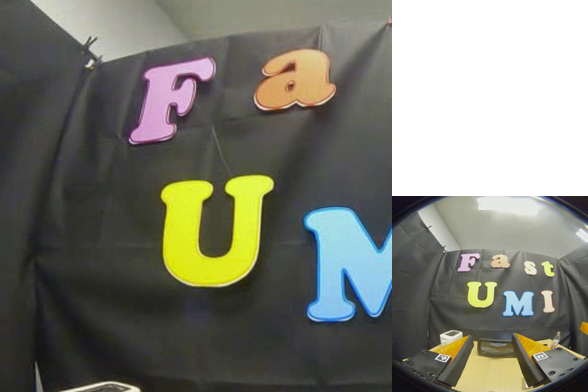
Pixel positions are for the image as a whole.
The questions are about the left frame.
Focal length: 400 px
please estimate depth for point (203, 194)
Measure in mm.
1062 mm
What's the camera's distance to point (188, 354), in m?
0.939 m
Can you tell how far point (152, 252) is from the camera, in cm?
106.8 cm
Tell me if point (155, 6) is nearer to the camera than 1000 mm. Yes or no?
no
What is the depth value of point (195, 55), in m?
1.294 m
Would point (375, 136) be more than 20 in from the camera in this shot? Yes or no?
yes
